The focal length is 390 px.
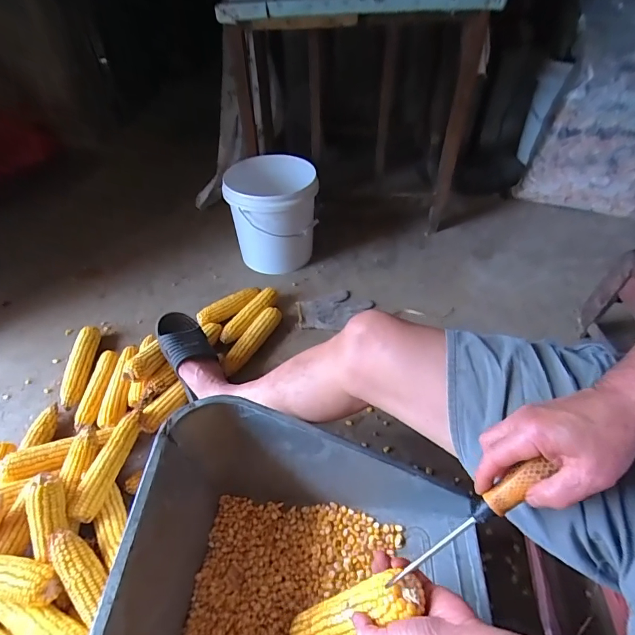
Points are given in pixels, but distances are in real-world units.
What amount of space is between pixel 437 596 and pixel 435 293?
0.830 m

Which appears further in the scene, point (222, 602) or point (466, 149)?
point (466, 149)

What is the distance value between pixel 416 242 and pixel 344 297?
0.370 metres

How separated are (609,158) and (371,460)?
51.33 inches

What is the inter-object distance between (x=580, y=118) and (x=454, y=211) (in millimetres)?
443

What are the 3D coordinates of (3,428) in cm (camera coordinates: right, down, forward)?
(-73.7, 26.1, 88.9)

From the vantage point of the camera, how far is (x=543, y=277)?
47.12 inches

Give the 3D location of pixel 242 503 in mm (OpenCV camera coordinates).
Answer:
(-139, 342, 726)

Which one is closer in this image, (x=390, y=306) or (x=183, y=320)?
(x=183, y=320)

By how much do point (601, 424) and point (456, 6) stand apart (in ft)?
3.175

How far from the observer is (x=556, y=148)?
1310 millimetres

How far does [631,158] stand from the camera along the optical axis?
1286 millimetres

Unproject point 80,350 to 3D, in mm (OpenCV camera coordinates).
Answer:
(-607, 85, 980)

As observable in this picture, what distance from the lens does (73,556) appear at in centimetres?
57.5

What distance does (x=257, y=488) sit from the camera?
2.335 feet

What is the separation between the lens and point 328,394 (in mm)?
590

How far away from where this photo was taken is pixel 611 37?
114.4 centimetres

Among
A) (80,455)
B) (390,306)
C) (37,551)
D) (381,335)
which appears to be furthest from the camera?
(390,306)

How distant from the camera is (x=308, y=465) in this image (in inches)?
25.84

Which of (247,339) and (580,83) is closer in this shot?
(247,339)

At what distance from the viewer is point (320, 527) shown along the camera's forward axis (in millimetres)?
661

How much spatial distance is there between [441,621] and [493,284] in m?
0.960

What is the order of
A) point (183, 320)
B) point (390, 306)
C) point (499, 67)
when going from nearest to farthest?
point (183, 320), point (390, 306), point (499, 67)
